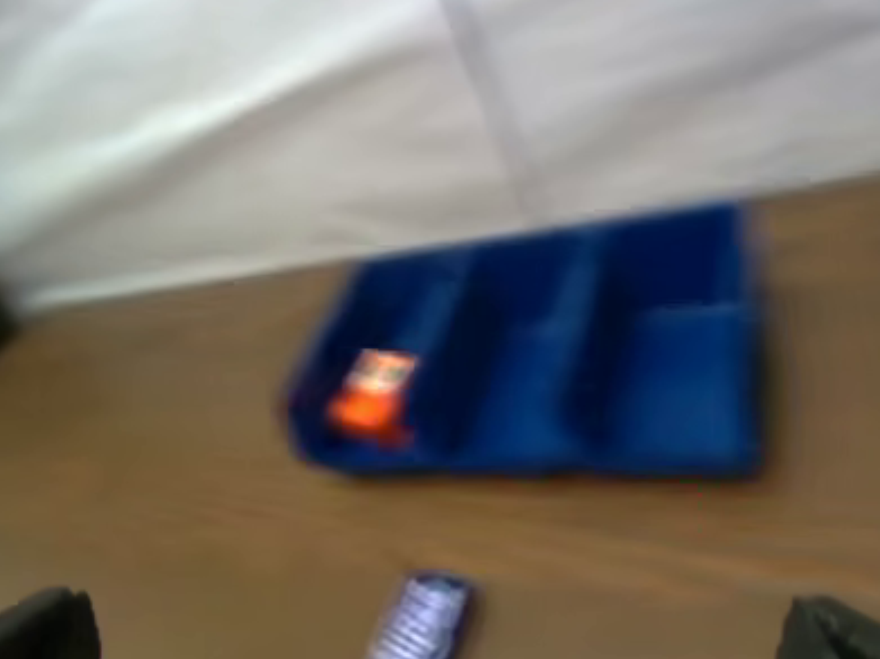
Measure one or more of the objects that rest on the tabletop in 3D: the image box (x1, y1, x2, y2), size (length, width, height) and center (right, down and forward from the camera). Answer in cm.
- blue divided tray: [288, 205, 761, 477], [29.8, 16.8, 8.3], [5.2, 1.8, 48.9] cm

